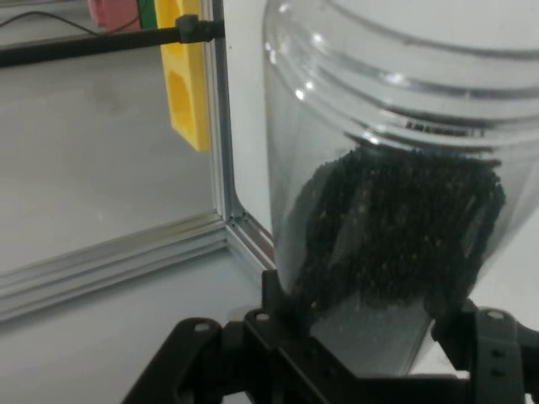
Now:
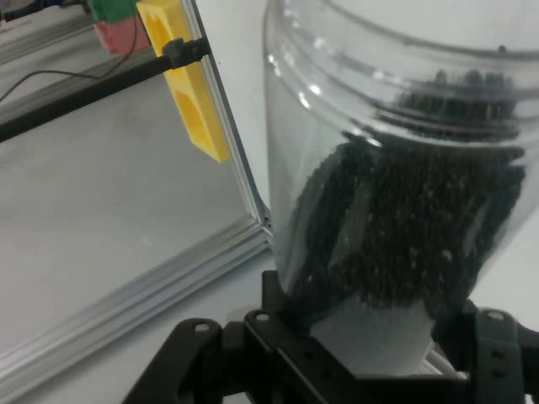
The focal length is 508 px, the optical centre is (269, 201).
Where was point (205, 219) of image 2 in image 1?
[165, 206]
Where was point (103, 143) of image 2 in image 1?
[73, 110]
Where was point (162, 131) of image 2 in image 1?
[137, 112]
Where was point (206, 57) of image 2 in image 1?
[212, 42]
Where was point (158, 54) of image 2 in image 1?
[162, 26]
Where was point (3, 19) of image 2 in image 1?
out of view
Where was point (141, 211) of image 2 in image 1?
[101, 185]
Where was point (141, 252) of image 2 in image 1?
[92, 225]
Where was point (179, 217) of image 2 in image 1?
[139, 199]
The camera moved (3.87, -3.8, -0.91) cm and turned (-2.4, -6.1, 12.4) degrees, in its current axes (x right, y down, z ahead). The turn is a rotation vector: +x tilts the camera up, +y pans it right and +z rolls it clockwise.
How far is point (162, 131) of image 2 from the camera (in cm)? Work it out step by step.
Match in image 1: (137, 112)
Lens distortion: small
Without the rotation = (137, 112) rotated by (2.4, 6.1, -12.4) degrees = (174, 117)
Parallax in y = 117 - 131 = -14 px
Pixels from centre = 117 - 201 = -84 px
Depth = (focal length * move down - pixels from centre * move ahead) / parallax = (508 * (-3.8) - (-84) * (-0.91)) / (-14) = (-1930.4 - 76.44) / (-14) = -2006.84 / (-14) = 143.3 cm
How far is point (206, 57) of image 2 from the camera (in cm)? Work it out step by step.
Match in image 1: (212, 42)
Lens distortion: small
Without the rotation = (212, 42) rotated by (2.4, 6.1, -12.4) degrees = (230, 30)
Parallax in y = 30 - 57 = -27 px
Pixels from centre = 30 - 201 = -171 px
Depth = (focal length * move down - pixels from centre * move ahead) / parallax = (508 * (-3.8) - (-171) * (-0.91)) / (-27) = (-1930.4 - 155.61) / (-27) = -2086.01 / (-27) = 77.3 cm
